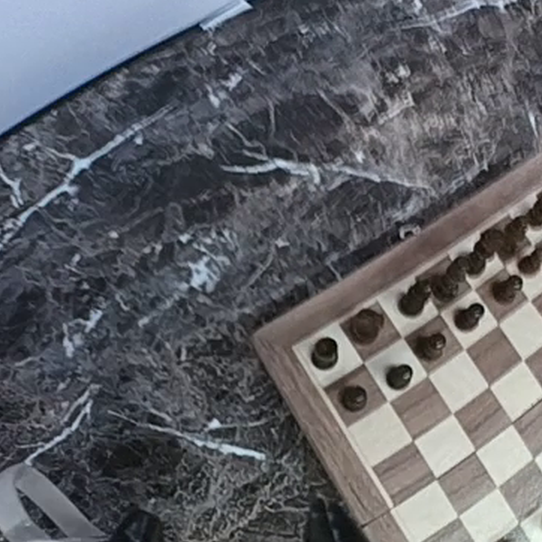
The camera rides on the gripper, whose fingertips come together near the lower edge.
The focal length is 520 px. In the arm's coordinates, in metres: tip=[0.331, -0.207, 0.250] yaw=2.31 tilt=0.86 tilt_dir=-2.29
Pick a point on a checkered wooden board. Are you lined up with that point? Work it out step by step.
Checkered wooden board: pixel (451, 464)
Spot straight below the gripper: (286, 492)
Gap right in the image ≈ 0.104 m
Gap up in the image ≈ 0.008 m
Image right, in the arm's axes = (cos(yaw), sin(yaw)) = (cos(2.31), sin(2.31)) = (-0.674, 0.739)
Image up, in the arm's axes = (-sin(yaw), cos(yaw)) = (-0.739, -0.674)
Move = gap right × image right + gap up × image up = 0.104 × (-0.674, 0.739) + 0.008 × (-0.739, -0.674) = (-0.076, 0.071) m
New position = tip + move = (0.331, -0.207) + (-0.076, 0.071) = (0.255, -0.136) m
Distance to move = √((-0.076)² + 0.071²) = 0.104 m
Lined up (within 0.02 m)? 0.104 ≥ 0.02, so no
